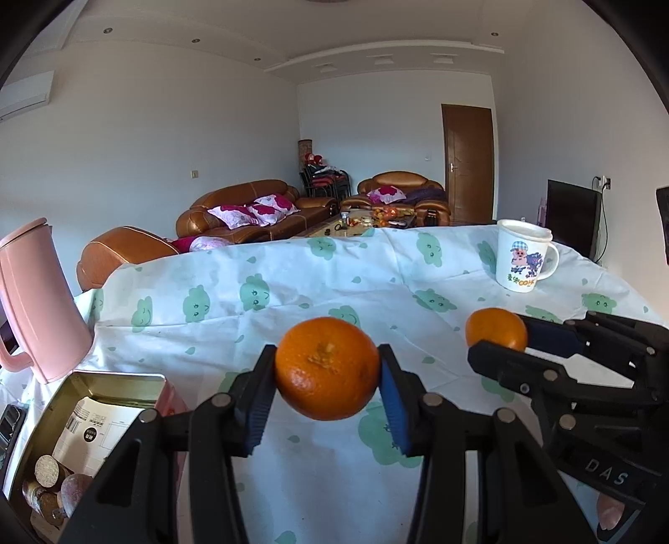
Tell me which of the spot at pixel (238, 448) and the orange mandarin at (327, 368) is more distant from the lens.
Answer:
The orange mandarin at (327, 368)
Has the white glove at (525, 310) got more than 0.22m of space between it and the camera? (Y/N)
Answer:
No white glove in view, so I can't say.
